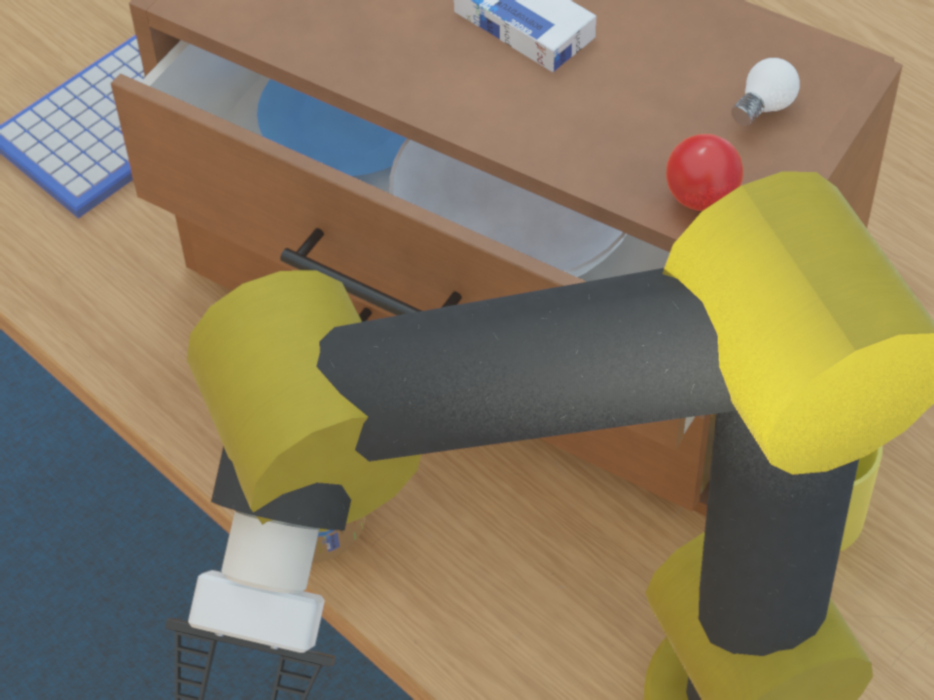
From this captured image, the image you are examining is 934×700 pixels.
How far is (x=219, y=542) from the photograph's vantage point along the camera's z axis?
7.567 ft

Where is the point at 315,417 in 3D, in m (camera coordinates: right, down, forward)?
(-0.086, 0.038, 1.120)

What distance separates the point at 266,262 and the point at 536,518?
0.299 m

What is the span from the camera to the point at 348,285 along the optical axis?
1.371 meters

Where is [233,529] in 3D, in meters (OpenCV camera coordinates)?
(-0.140, 0.108, 1.180)

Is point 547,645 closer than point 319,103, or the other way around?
point 547,645

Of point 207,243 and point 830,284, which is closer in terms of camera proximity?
point 830,284

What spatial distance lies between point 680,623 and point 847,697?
0.123 meters

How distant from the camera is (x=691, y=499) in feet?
4.889

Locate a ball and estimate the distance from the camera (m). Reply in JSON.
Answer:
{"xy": [703, 171], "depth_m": 1.267}

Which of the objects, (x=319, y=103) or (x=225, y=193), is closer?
(x=225, y=193)

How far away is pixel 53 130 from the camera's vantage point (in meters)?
1.756

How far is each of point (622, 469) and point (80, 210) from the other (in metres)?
0.539

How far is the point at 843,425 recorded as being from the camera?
3.329ft

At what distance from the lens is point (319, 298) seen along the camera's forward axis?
46.49 inches

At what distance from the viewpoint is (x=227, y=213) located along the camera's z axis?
1.458 meters

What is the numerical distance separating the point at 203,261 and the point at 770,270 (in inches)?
28.90

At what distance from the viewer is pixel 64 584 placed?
227.7 cm
